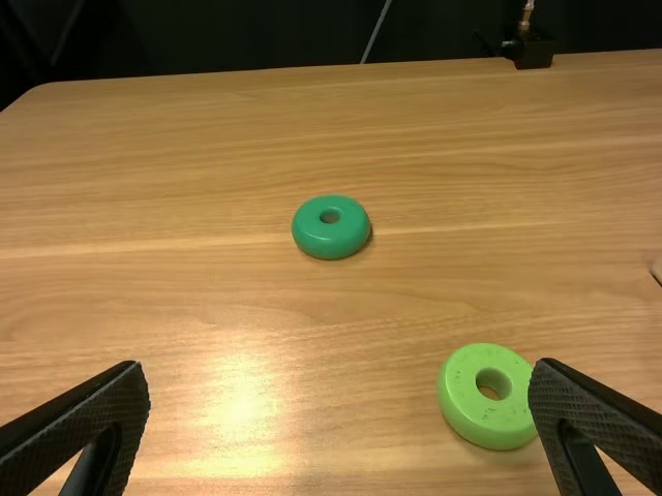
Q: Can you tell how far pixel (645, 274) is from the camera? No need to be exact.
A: Looks like 0.27 meters.
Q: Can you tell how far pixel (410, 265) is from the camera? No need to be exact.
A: Looks like 0.29 meters.
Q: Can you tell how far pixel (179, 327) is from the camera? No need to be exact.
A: Looks like 0.25 meters.
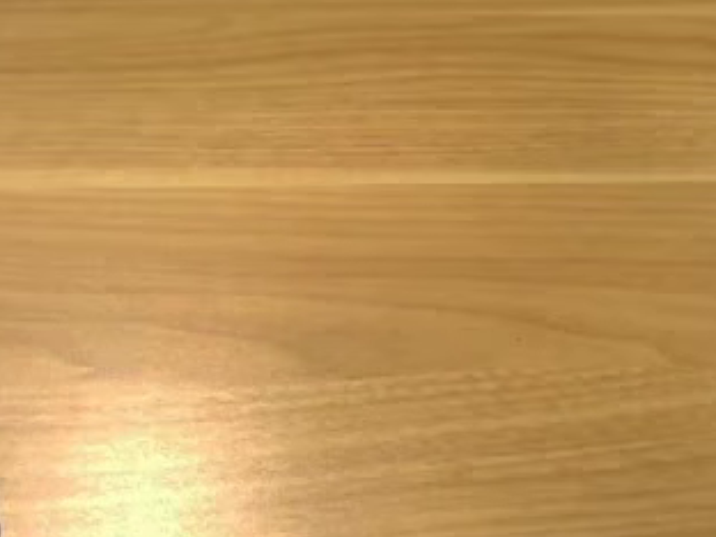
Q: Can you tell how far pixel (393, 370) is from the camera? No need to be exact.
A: Looks like 0.26 meters.
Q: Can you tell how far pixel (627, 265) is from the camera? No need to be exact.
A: Looks like 0.28 meters.
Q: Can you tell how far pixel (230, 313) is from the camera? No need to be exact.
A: Looks like 0.27 meters.
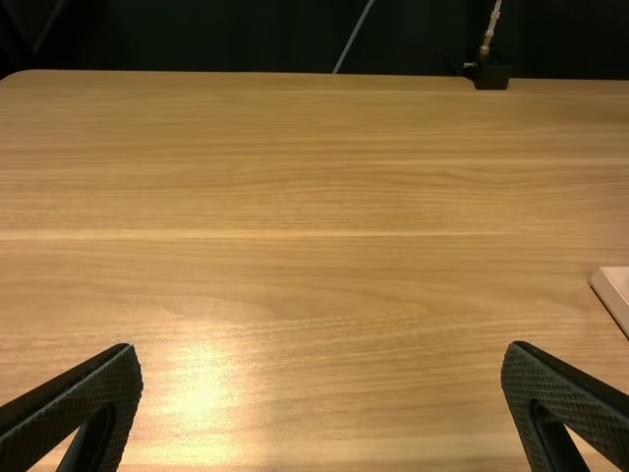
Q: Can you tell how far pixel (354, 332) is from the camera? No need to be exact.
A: Looks like 0.24 meters.
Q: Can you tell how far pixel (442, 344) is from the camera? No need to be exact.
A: Looks like 0.24 meters.
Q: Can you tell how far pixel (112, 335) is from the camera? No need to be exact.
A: Looks like 0.24 meters.
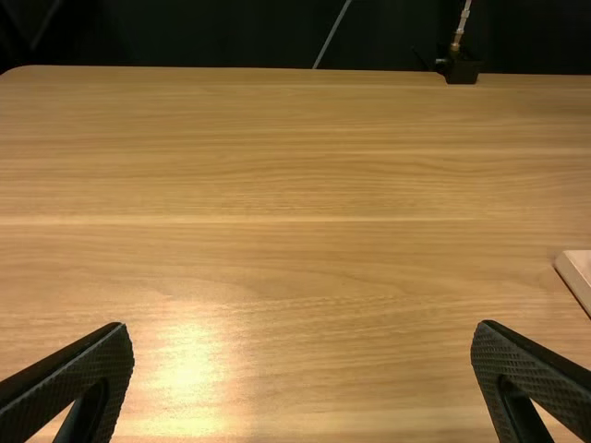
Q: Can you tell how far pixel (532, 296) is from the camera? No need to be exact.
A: Looks like 0.26 meters.
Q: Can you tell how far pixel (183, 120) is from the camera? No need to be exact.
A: Looks like 0.44 meters.
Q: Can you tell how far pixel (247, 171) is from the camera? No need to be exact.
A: Looks like 0.36 meters.
